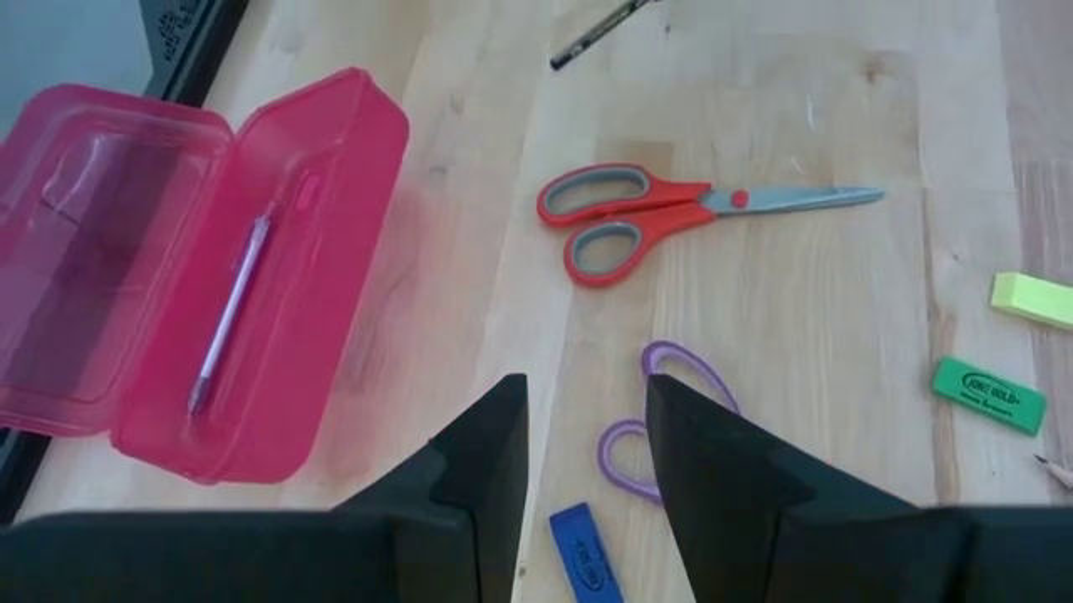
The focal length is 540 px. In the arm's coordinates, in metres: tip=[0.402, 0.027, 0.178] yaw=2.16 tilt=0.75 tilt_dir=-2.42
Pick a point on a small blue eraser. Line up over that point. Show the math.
Small blue eraser: pixel (587, 561)
Going straight down, the gripper lands at: (605, 480)
Offset right in the picture ≈ -0.011 m
Offset up in the picture ≈ -0.037 m
Picture right, in the arm's axes = (cos(yaw), sin(yaw)) = (cos(2.16), sin(2.16)) = (-0.556, 0.831)
Picture up, in the arm's axes = (-sin(yaw), cos(yaw)) = (-0.831, -0.556)
Move = offset right × picture right + offset up × picture up = -0.011 × (-0.556, 0.831) + (-0.037) × (-0.831, -0.556) = (0.037, 0.011) m
Goal = tip + move = (0.402, 0.027) + (0.037, 0.011) = (0.439, 0.038) m
Length of the move = √(0.037² + 0.011²) = 0.039 m
Already lined up (within 0.02 m)? 0.039 ≥ 0.02, so no
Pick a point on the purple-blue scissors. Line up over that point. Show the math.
Purple-blue scissors: pixel (661, 350)
Going straight down, the gripper lands at: (605, 480)
Offset right in the picture ≈ 0.032 m
Offset up in the picture ≈ 0.064 m
Picture right, in the arm's axes = (cos(yaw), sin(yaw)) = (cos(2.16), sin(2.16)) = (-0.556, 0.831)
Picture up, in the arm's axes = (-sin(yaw), cos(yaw)) = (-0.831, -0.556)
Move = offset right × picture right + offset up × picture up = 0.032 × (-0.556, 0.831) + 0.064 × (-0.831, -0.556) = (-0.071, -0.009) m
Goal = tip + move = (0.402, 0.027) + (-0.071, -0.009) = (0.331, 0.018) m
Length of the move = √((-0.071)² + (-0.009)²) = 0.072 m
Already lined up (within 0.02 m)? 0.072 ≥ 0.02, so no
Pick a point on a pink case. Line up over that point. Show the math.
Pink case: pixel (139, 190)
Going straight down, the gripper lands at: (605, 480)
Offset right in the picture ≈ -0.304 m
Offset up in the picture ≈ 0.189 m
Picture right, in the arm's axes = (cos(yaw), sin(yaw)) = (cos(2.16), sin(2.16)) = (-0.556, 0.831)
Picture up, in the arm's axes = (-sin(yaw), cos(yaw)) = (-0.831, -0.556)
Move = offset right × picture right + offset up × picture up = -0.304 × (-0.556, 0.831) + 0.189 × (-0.831, -0.556) = (0.012, -0.358) m
Goal = tip + move = (0.402, 0.027) + (0.012, -0.358) = (0.414, -0.331) m
Length of the move = √(0.012² + (-0.358)²) = 0.358 m
Already lined up (within 0.02 m)? 0.358 ≥ 0.02, so no
